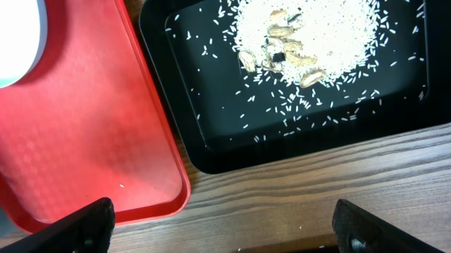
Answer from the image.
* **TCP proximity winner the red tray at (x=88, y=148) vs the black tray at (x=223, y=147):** The black tray
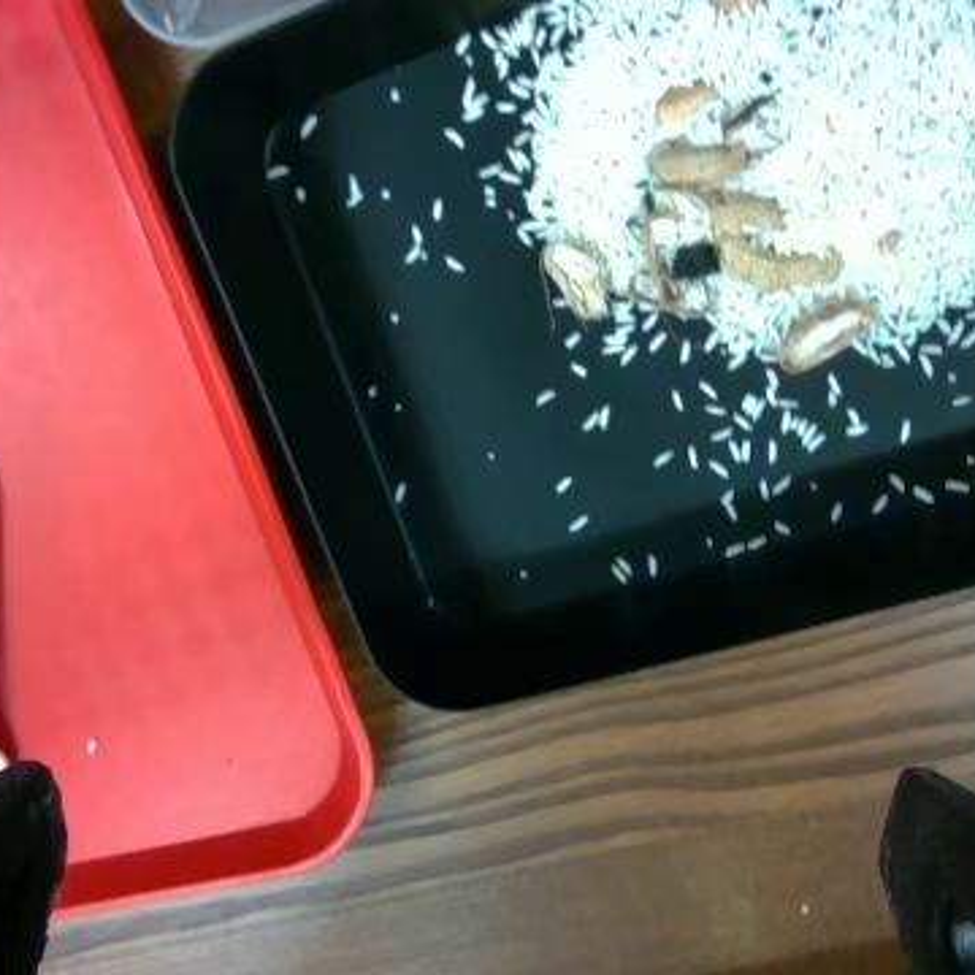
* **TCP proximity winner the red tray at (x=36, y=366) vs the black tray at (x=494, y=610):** The black tray
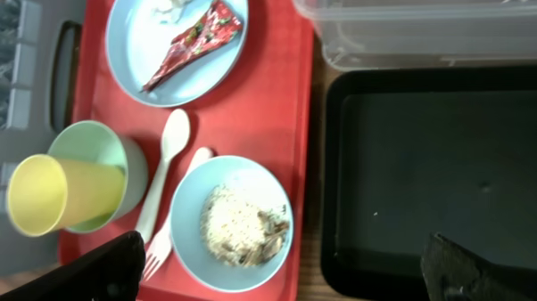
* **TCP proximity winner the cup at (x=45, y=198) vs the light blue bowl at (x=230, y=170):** The light blue bowl
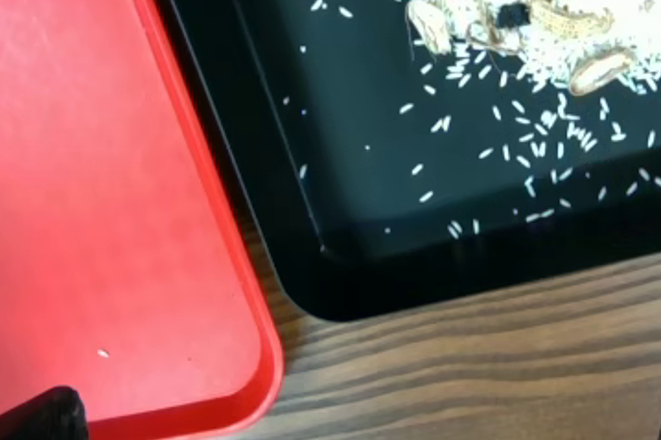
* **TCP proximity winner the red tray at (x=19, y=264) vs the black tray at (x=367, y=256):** The black tray
